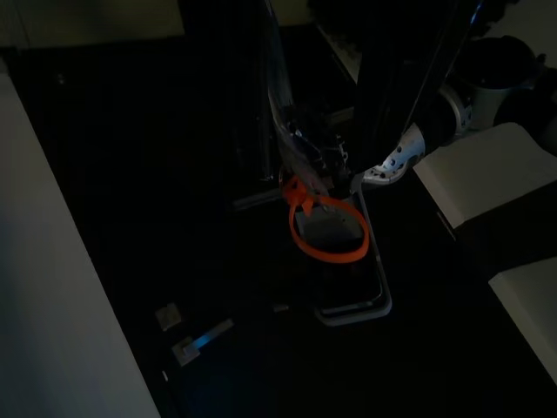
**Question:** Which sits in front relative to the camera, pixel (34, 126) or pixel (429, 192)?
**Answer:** pixel (34, 126)

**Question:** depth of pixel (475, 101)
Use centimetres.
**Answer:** 31.2

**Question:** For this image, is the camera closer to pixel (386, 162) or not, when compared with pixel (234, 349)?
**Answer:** yep

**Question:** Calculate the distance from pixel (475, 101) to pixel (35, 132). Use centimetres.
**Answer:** 97.1

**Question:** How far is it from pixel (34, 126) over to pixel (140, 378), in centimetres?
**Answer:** 67.3

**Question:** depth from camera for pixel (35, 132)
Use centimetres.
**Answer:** 86.2

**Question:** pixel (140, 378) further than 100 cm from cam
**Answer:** nope

